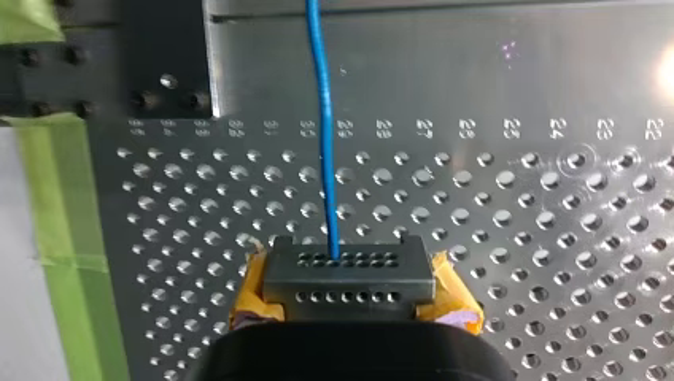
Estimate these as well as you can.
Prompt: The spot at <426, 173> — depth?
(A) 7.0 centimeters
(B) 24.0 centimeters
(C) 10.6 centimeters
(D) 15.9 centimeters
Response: (B)

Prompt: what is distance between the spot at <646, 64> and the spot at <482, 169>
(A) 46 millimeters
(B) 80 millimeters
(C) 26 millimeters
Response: (B)

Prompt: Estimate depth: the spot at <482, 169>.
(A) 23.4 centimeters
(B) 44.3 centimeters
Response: (A)

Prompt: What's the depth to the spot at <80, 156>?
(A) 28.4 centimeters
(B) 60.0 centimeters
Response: (A)

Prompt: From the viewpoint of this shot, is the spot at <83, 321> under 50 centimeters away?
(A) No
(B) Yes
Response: (B)

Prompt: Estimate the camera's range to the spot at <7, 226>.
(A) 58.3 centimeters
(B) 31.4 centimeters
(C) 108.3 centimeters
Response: (B)

